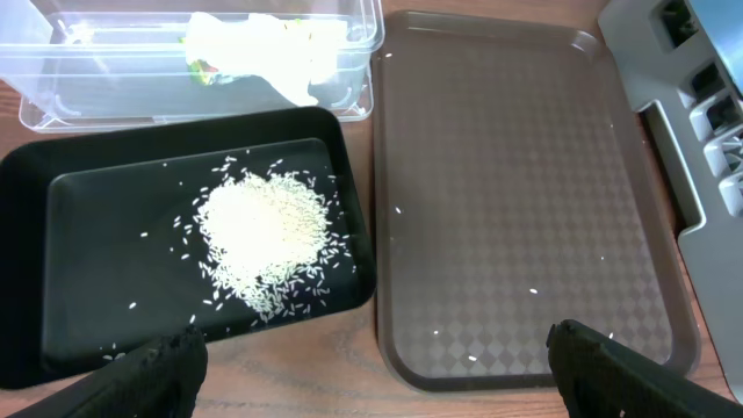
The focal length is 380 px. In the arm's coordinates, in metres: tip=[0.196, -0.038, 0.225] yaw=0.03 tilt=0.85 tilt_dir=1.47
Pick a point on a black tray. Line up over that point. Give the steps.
Black tray: at (96, 189)
Going straight down, the gripper lands at: (328, 355)
Gap right in the picture ≈ -0.213 m
Gap up in the picture ≈ 0.133 m
Picture right, in the arm's axes = (cos(yaw), sin(yaw)) = (cos(0.03), sin(0.03)) = (1.000, 0.030)
Picture up, in the arm's axes = (-sin(yaw), cos(yaw)) = (-0.030, 1.000)
Move = gap right × picture right + gap up × picture up = -0.213 × (1.000, 0.030) + 0.133 × (-0.030, 1.000) = (-0.217, 0.127) m
New position = tip + move = (0.196, -0.038) + (-0.217, 0.127) = (-0.021, 0.089) m
Length of the move = √((-0.217)² + 0.127²) = 0.251 m
Already lined up (within 0.02 m)? 0.251 ≥ 0.02, so no
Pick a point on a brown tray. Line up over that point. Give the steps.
Brown tray: at (525, 244)
Going straight down, the gripper lands at: (328, 355)
Gap right in the picture ≈ 0.185 m
Gap up in the picture ≈ 0.103 m
Picture right, in the arm's axes = (cos(yaw), sin(yaw)) = (cos(0.03), sin(0.03)) = (1.000, 0.030)
Picture up, in the arm's axes = (-sin(yaw), cos(yaw)) = (-0.030, 1.000)
Move = gap right × picture right + gap up × picture up = 0.185 × (1.000, 0.030) + 0.103 × (-0.030, 1.000) = (0.182, 0.109) m
New position = tip + move = (0.196, -0.038) + (0.182, 0.109) = (0.378, 0.071) m
Length of the move = √(0.182² + 0.109²) = 0.212 m
Already lined up (within 0.02 m)? 0.212 ≥ 0.02, so no
